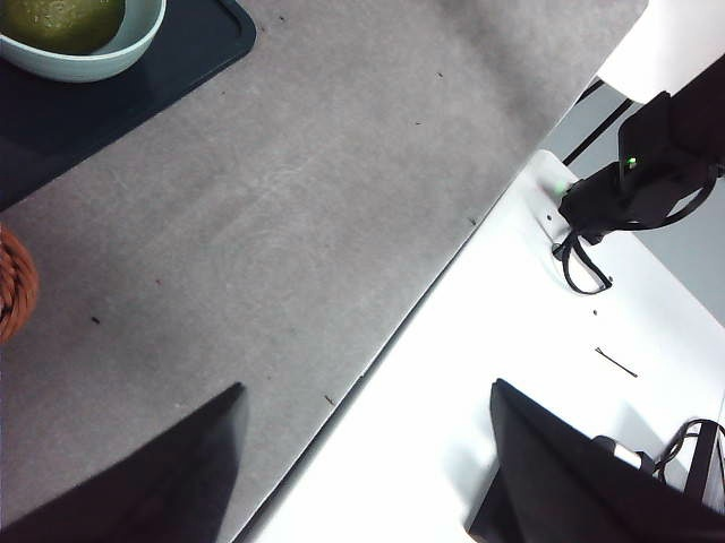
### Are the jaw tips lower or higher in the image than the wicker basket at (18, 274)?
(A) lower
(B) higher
A

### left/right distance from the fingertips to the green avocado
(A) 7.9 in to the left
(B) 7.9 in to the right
A

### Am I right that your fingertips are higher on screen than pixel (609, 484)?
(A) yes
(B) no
A

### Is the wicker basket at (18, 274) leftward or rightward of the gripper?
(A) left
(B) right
A

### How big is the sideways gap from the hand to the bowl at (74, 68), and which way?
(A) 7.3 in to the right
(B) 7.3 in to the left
B

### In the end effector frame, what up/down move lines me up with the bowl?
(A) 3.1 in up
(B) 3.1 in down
A

